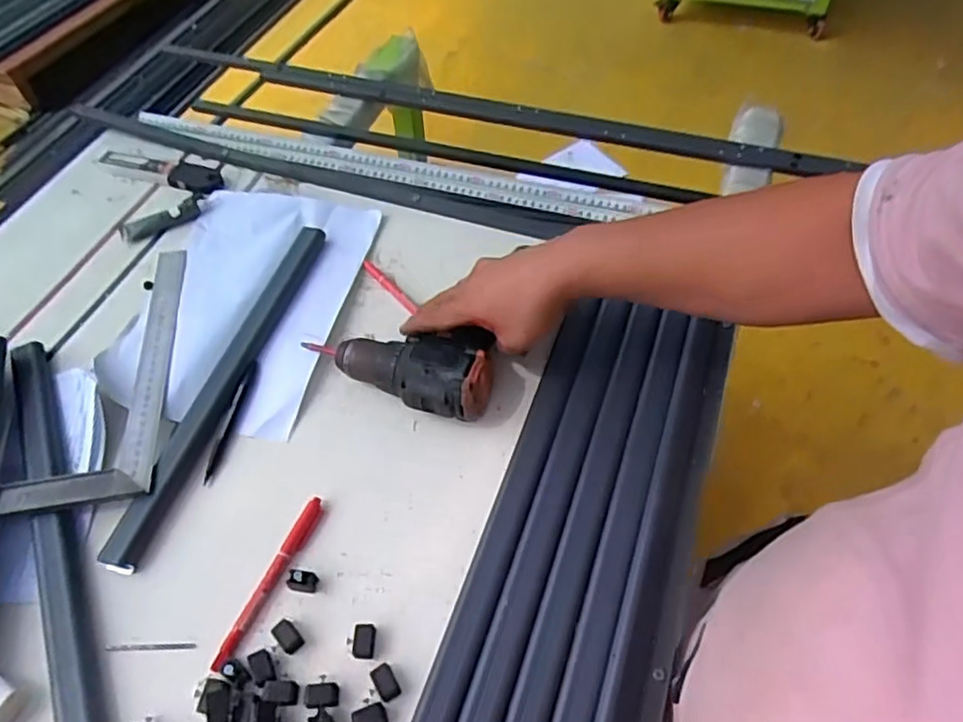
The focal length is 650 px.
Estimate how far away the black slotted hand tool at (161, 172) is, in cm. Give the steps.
Edge pixels: (101, 157), (225, 185)
Physical size across the view ≈ 15.1 cm
Size in pixels = √((225 − 101)² + (185 − 157)²) = 127 px
Distance = focal length × physical size / size in pixels = 650 × 15.1 / 127 = 77.3 cm
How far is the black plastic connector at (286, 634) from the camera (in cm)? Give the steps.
Edge pixels: (277, 623), (298, 650)
Physical size across the view ≈ 2.5 cm
Size in pixels = √((298 − 277)² + (650 − 623)²) = 34 px
Distance = focal length × physical size / size in pixels = 650 × 2.5 / 34 = 47.8 cm
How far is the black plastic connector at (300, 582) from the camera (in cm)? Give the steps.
Edge pixels: (286, 581), (319, 581)
Physical size across the view ≈ 2.5 cm
Size in pixels = 319 − 286 = 33 px
Distance = focal length × physical size / size in pixels = 650 × 2.5 / 33 = 49.2 cm
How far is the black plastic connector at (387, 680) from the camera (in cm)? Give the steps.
Edge pixels: (377, 665), (393, 699)
Physical size across the view ≈ 2.6 cm
Size in pixels = √((393 − 377)² + (699 − 665)²) = 38 px
Distance = focal length × physical size / size in pixels = 650 × 2.6 / 38 = 44.5 cm
